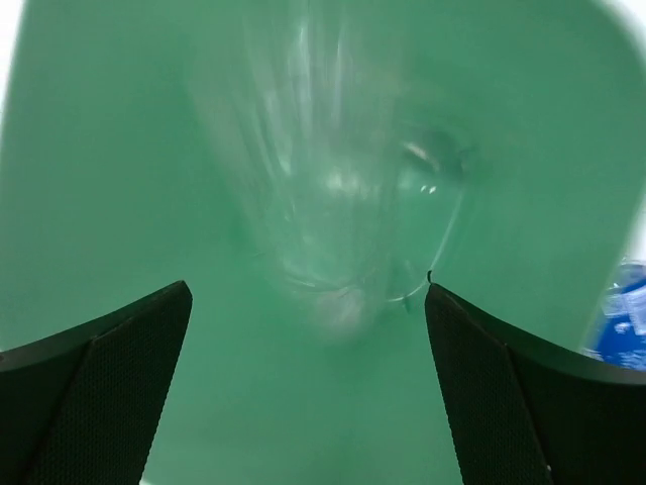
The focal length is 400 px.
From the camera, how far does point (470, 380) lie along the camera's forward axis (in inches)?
4.15

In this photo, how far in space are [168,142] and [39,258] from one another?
0.086 metres

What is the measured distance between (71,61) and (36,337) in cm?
11.7

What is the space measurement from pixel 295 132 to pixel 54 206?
0.143 meters

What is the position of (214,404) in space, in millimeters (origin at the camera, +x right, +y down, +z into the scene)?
(-58, 84, 211)

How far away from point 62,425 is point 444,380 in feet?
0.344

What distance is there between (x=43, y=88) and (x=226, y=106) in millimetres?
100

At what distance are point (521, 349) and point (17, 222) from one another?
185 millimetres

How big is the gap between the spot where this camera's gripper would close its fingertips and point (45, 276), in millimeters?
120

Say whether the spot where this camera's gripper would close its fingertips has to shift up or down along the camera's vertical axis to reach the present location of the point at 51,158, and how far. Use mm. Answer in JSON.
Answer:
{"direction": "up", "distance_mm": 54}

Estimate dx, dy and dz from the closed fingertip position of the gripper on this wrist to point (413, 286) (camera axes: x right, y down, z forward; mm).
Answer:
(69, 10, 128)

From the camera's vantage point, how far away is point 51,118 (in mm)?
156

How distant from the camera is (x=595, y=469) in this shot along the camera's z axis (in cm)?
6.1

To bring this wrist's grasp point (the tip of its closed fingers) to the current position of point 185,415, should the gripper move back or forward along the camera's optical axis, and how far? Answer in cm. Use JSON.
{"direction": "forward", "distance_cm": 4.9}

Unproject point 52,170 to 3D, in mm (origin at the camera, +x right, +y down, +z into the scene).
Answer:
(-114, -33, 165)

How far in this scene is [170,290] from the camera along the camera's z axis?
0.137 m

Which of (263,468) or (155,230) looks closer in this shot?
(263,468)

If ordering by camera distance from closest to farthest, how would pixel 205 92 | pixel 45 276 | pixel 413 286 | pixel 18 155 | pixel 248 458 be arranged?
pixel 18 155 → pixel 45 276 → pixel 248 458 → pixel 205 92 → pixel 413 286

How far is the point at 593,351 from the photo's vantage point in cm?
29.9

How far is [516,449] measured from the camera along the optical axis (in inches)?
3.17

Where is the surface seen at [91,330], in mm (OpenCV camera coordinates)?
(-58, 20, 97)

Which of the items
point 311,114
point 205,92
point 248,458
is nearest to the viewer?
point 248,458

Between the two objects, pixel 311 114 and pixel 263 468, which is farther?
pixel 311 114

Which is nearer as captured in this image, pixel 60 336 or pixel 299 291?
pixel 60 336

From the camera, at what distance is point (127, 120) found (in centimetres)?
18.7

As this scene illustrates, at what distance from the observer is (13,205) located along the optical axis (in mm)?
155

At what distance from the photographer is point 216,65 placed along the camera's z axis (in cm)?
21.0
